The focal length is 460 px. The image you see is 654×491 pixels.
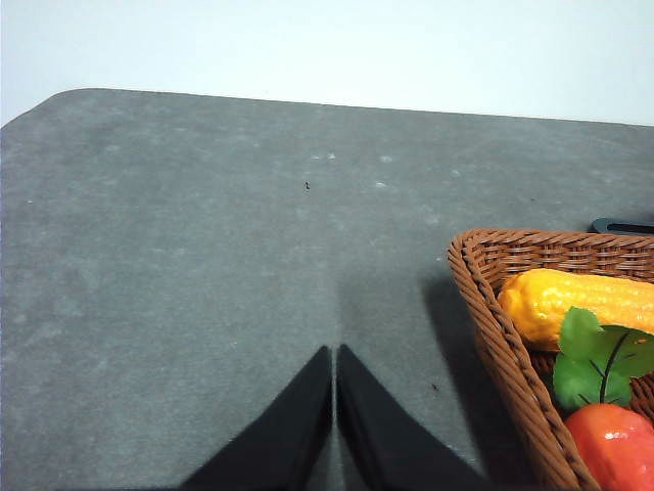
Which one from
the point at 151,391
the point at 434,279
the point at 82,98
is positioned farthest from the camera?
the point at 82,98

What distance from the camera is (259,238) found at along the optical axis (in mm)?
390

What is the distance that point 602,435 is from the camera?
195mm

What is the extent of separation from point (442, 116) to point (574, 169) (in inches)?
8.84

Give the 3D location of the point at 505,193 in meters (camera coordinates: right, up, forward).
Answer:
(0.181, 0.056, 0.510)

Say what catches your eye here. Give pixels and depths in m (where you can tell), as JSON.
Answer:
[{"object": "yellow-orange corn cob", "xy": [572, 303]}, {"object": "red-orange vegetable", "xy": [614, 445], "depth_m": 0.190}, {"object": "brown wicker basket", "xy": [501, 318], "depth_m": 0.227}]

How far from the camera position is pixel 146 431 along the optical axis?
0.769 feet

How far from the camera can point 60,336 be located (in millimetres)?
282

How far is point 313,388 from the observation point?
0.100 m

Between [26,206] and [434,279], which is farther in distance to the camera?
[26,206]

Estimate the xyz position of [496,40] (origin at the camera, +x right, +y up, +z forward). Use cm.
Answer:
(23.2, 30.4, 69.5)

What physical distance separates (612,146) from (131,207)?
0.643 meters

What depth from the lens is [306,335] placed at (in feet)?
0.988

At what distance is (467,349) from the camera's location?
303mm

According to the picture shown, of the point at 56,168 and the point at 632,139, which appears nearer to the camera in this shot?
the point at 56,168

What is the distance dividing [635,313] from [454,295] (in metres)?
0.119

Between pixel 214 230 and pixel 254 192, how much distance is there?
0.080 meters

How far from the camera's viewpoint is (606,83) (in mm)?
742
